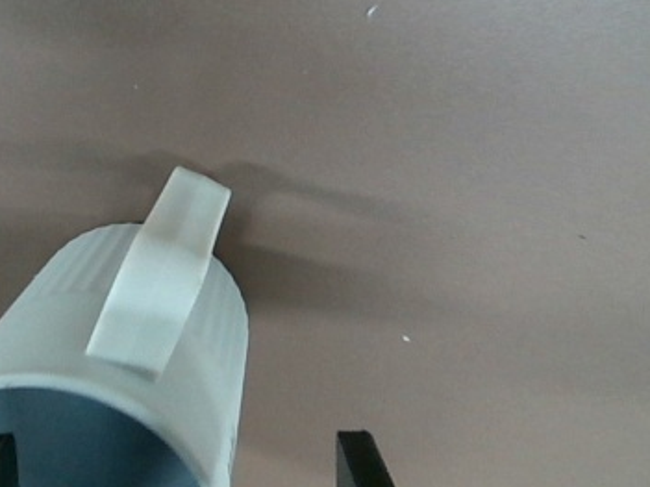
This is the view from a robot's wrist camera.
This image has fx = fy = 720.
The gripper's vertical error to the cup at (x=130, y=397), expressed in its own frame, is 2.3 centimeters up.
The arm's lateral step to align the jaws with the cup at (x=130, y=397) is 0.8 centimeters left.
